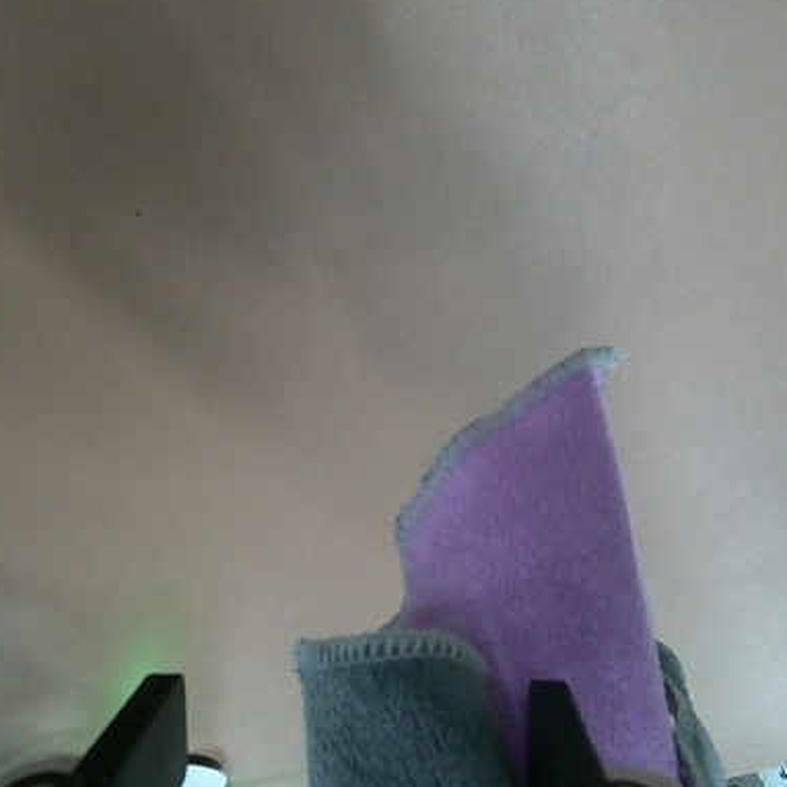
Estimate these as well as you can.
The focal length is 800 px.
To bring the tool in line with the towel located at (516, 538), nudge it right.
